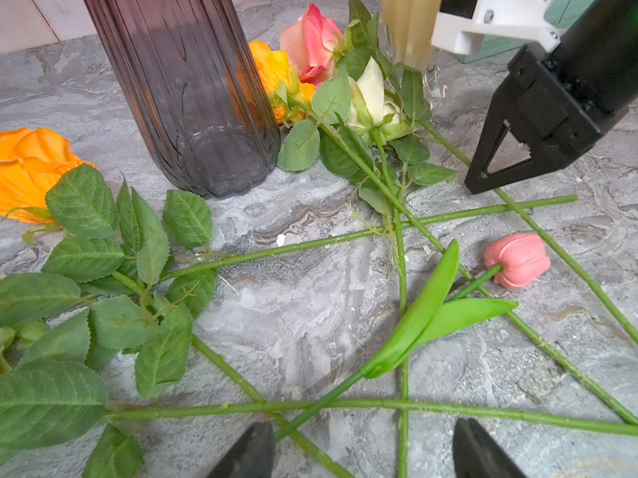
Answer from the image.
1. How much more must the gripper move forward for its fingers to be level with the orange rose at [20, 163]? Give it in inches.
Still 5.5 inches.
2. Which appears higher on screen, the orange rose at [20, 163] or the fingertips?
The orange rose at [20, 163] is higher in the shot.
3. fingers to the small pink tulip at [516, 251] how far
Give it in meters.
Looks like 0.164 meters.
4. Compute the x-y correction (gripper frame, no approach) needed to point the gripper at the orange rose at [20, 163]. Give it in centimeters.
Move the gripper 22.2 centimeters to the left and 5.1 centimeters up.
